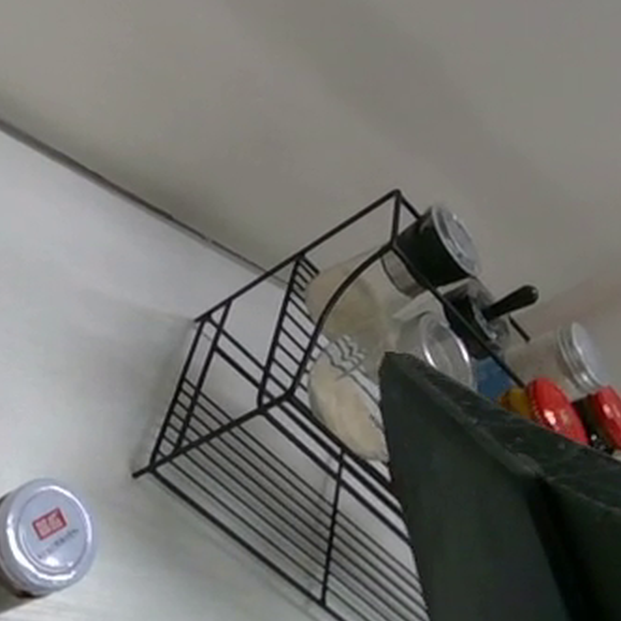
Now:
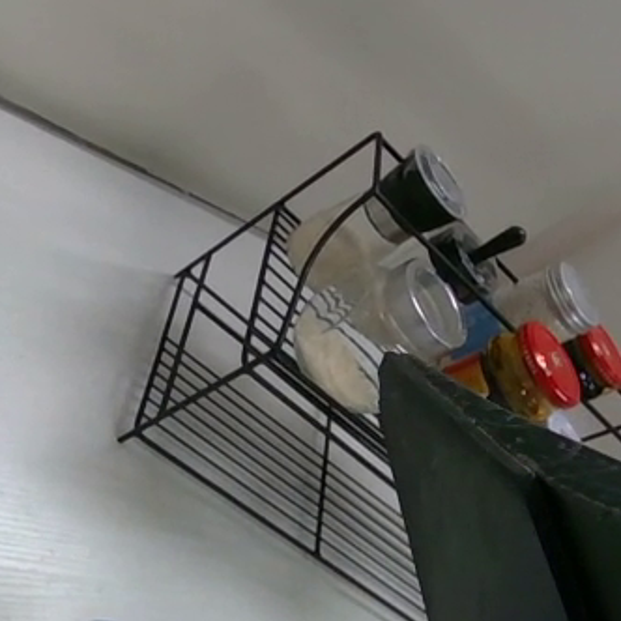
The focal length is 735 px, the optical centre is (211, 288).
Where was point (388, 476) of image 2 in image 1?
[397, 526]
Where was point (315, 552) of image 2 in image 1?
[321, 601]
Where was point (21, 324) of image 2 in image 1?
[46, 357]
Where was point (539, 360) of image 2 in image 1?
[548, 415]
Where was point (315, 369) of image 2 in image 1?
[327, 415]
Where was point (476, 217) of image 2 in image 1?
[489, 277]
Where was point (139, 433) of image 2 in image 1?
[153, 469]
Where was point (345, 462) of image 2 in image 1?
[354, 512]
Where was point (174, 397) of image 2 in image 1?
[189, 436]
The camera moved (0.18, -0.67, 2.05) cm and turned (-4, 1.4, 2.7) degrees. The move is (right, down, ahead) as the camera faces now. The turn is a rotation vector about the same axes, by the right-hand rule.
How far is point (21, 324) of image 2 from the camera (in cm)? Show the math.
Match in image 1: (46, 357)
Lens distortion: small
Corrected for the turn = (46, 357) rotated by (4, -1.4, -2.7) degrees = (30, 314)
Disparity in y = 314 − 324 = -10 px
Pixels from centre = 314 − 288 = 26 px
Depth = (focal length × move down − pixels from centre × move ahead) / disparity = (735 × (-0.67) − 26 × 2.05) / (-10) = (-492.45 − 53.3) / (-10) = -545.75 / (-10) = 54.6 cm
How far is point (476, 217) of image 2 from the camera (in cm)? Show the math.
Match in image 1: (489, 277)
Lens distortion: small
Corrected for the turn = (489, 277) rotated by (4, -1.4, -2.7) degrees = (468, 213)
Disparity in x = 468 − 476 = -8 px, too small to triangulate
Estimated depth ≈ 92.4 cm
